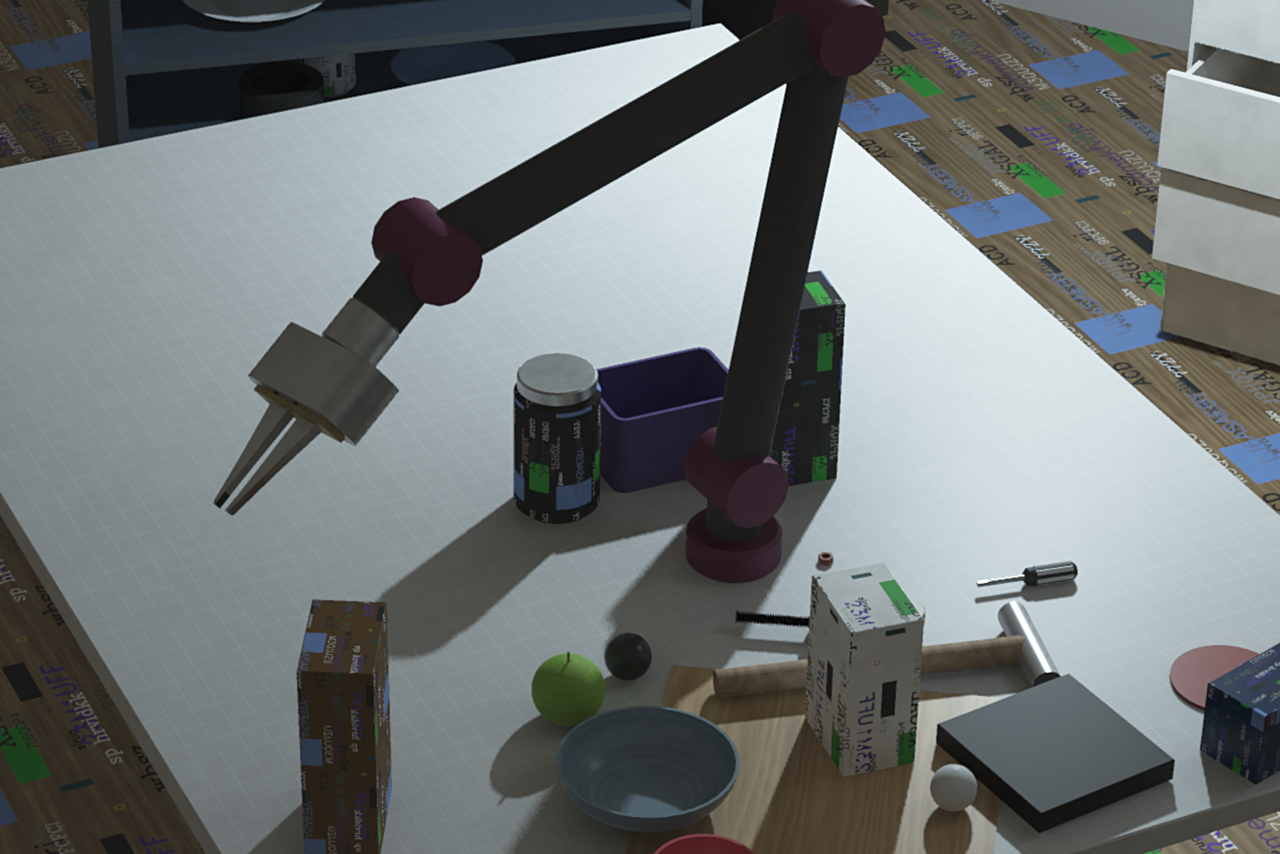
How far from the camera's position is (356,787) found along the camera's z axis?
2.99m

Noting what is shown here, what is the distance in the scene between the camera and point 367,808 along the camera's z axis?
3.00 meters

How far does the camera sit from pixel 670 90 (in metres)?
3.13

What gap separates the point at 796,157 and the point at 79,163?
1.15 meters

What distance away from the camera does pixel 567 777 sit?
309.2cm

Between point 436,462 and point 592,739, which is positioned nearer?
point 592,739

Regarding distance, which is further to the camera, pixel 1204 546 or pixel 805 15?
pixel 1204 546

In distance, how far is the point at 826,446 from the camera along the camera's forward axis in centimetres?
351.8

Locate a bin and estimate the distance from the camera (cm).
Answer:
(656, 415), 348.3 cm

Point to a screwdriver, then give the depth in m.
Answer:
(1039, 575), 3.381 m

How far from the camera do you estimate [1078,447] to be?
359.7 centimetres

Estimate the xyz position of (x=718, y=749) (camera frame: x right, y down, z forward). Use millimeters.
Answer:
(67, 276, 3121)

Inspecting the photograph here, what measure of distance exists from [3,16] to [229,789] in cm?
292.6

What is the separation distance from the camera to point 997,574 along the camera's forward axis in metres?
3.41

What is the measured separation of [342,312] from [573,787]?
0.45 meters

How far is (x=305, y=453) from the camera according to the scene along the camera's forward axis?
3.57m

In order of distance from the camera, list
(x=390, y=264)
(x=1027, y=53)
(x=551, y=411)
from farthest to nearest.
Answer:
(x=1027, y=53), (x=551, y=411), (x=390, y=264)

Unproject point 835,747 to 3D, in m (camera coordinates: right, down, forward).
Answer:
(0.168, 0.276, 3.144)

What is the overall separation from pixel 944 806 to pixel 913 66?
276.0 centimetres
